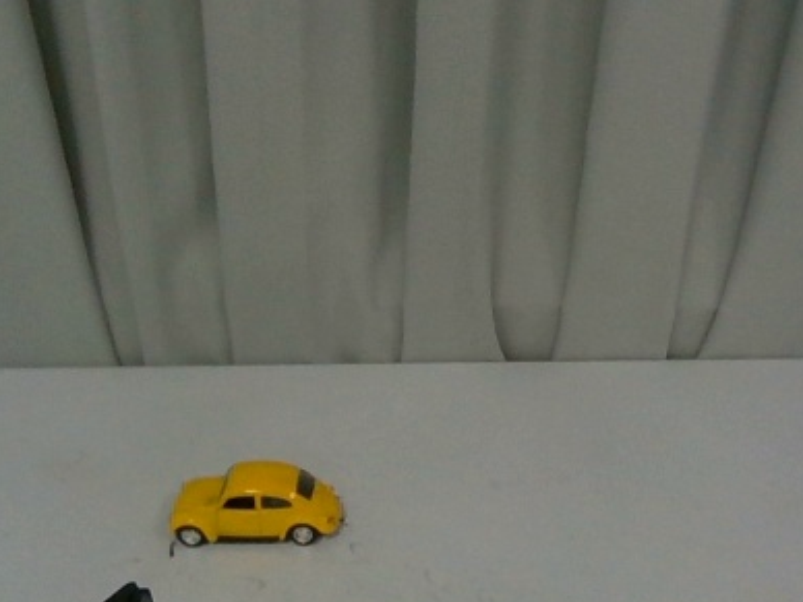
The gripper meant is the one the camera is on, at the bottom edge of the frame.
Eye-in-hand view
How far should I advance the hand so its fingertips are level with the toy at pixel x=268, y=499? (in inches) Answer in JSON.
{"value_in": 12.0}

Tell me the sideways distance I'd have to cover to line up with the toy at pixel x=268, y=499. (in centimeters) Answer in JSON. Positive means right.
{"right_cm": -7.6}

